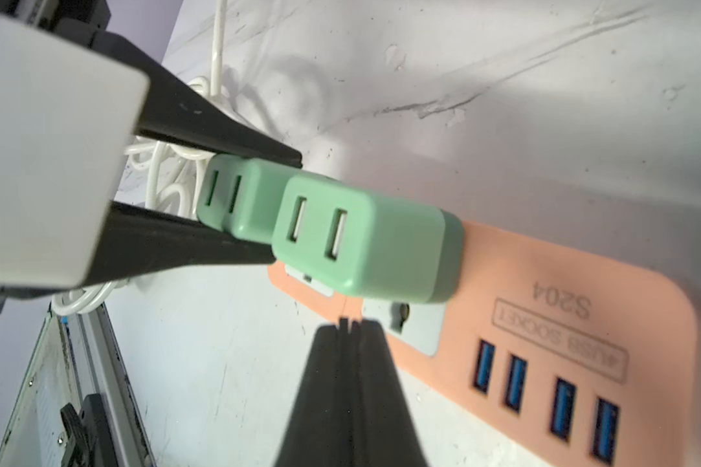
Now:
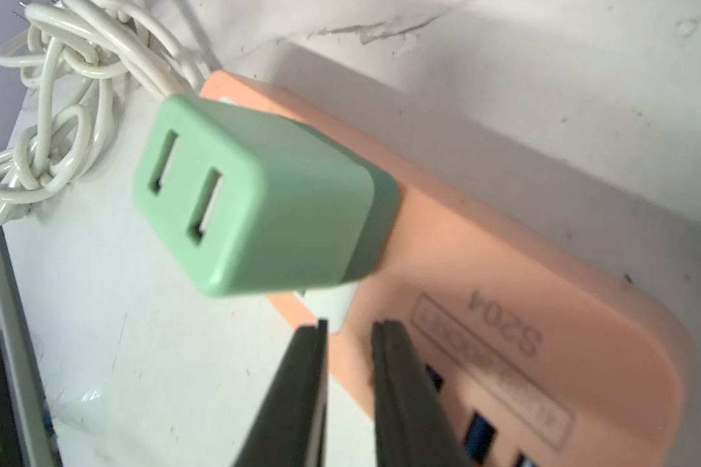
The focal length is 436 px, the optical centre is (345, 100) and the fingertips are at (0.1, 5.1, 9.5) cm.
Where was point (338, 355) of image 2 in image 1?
[430, 364]
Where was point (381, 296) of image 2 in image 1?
[465, 309]
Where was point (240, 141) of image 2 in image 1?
[352, 187]
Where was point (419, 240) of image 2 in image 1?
[485, 262]
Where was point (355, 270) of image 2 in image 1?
[437, 291]
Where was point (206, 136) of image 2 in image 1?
[329, 189]
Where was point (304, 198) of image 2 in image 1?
[401, 226]
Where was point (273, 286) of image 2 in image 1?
[387, 293]
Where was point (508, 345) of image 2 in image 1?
[568, 316]
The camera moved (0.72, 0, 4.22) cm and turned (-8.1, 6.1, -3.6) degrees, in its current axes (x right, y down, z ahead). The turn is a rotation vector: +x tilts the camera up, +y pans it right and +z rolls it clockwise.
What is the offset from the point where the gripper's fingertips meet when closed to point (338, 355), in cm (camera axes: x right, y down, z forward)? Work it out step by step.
Match in image 1: (430, 364)
Lens distortion: small
With the camera's turn undone = (430, 364) rotated by (8.1, -6.1, 3.6) degrees = (365, 286)
Disparity in y = 286 − 355 = -69 px
Pixels from centre = 286 − 100 = 186 px
Depth = (focal length × move down − pixels from centre × move ahead) / disparity = (436 × 0 − 186 × 4.22) / (-69) = (0 − 784.92) / (-69) = -784.92 / (-69) = 11.4 cm
Right of the camera ≈ -0.2 cm
Down from the camera ≈ 6.2 cm
Offset = (right, down, depth) − fingertips = (-0.2, 6.2, 11.4) − (0.1, 5.1, 9.5) = (-0.3, 1.1, 1.9) cm
Between the fingers? no
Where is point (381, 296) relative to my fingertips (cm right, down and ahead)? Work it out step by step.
Match in image 1: (465, 309)
Lens distortion: small
With the camera's turn undone = (465, 309) rotated by (8.1, -6.1, 3.6) degrees = (401, 239)
Disparity in y = 239 − 296 = -57 px
Pixels from centre = 239 − 100 = 139 px
Depth = (focal length × move down − pixels from centre × move ahead) / disparity = (436 × 0 − 139 × 4.22) / (-57) = (0 − 586.58) / (-57) = -586.58 / (-57) = 10.3 cm
Right of the camera ≈ 0.9 cm
Down from the camera ≈ 4.3 cm
Offset = (right, down, depth) − fingertips = (0.9, 4.3, 10.3) − (0.1, 5.1, 9.5) = (0.8, -0.8, 0.8) cm
Between the fingers? maybe
